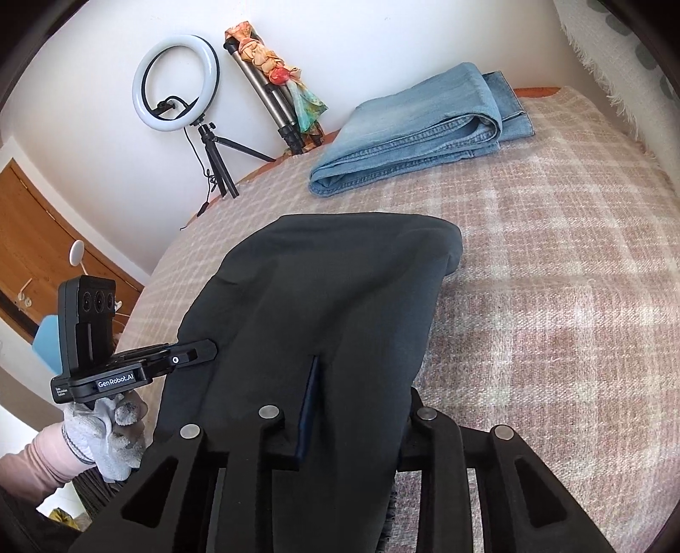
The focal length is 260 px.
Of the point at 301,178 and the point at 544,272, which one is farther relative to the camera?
the point at 301,178

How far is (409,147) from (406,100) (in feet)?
0.556

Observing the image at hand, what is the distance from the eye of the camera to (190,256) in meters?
0.472

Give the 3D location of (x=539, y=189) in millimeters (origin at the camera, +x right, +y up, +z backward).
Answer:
(154, 82, -151)

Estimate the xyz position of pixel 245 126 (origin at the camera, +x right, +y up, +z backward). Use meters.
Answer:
(-0.232, 0.399, -0.496)

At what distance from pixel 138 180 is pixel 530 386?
1.213m

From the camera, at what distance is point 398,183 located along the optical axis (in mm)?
239

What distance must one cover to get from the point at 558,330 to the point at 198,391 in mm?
250

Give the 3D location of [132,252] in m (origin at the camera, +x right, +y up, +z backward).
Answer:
(-1.514, 0.296, -1.407)

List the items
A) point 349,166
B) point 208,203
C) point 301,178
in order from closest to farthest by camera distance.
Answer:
1. point 349,166
2. point 301,178
3. point 208,203

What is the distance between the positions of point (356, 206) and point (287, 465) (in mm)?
236

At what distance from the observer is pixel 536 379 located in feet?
0.319

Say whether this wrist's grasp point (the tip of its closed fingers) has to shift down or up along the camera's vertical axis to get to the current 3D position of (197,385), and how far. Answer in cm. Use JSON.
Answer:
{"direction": "down", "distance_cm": 3.8}

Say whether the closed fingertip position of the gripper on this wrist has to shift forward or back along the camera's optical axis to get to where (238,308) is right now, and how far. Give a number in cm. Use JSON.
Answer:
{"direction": "forward", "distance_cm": 7.0}

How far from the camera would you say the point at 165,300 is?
0.430 meters

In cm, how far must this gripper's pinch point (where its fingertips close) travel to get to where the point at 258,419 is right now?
6.4

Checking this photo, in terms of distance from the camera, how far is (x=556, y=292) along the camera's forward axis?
112 mm

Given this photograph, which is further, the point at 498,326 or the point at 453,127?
the point at 453,127

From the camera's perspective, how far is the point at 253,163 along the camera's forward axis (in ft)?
1.977

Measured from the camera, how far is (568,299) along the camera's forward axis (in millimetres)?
105

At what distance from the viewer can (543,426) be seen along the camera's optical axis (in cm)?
8.3

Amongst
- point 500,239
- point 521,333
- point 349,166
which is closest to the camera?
point 521,333

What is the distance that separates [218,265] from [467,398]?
1.181ft

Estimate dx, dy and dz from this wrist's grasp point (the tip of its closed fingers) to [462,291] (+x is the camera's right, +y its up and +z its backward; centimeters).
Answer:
(7.0, 3.8, -1.7)

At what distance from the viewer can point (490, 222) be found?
162 millimetres

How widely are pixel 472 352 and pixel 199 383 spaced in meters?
0.199

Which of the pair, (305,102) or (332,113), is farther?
(332,113)
